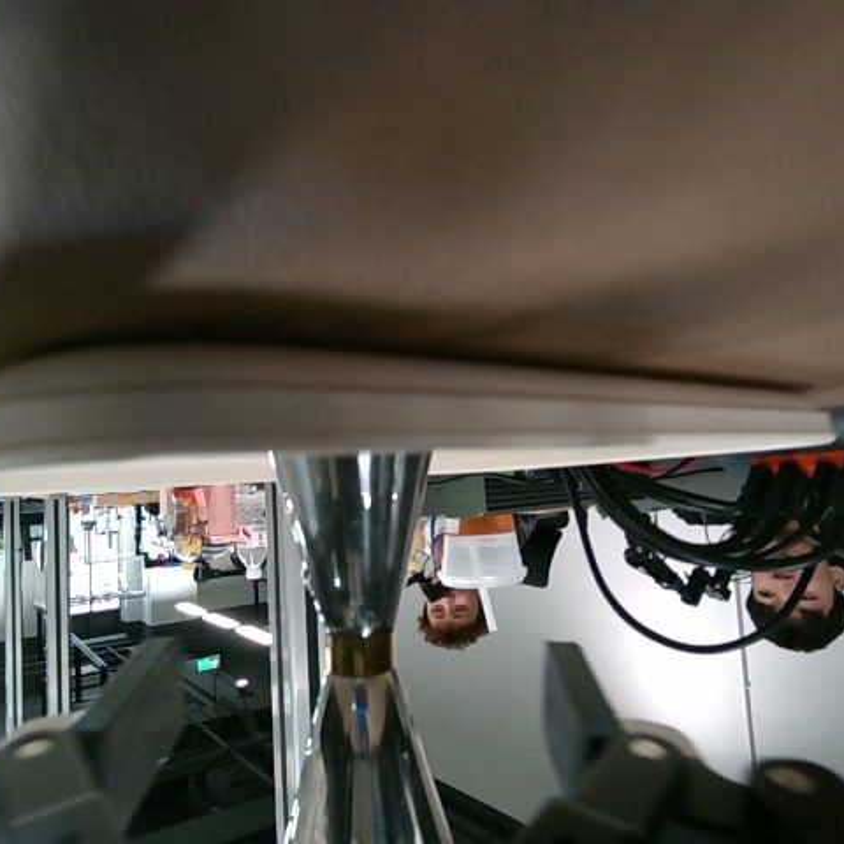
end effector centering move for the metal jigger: right 0.3 cm, down 0.7 cm
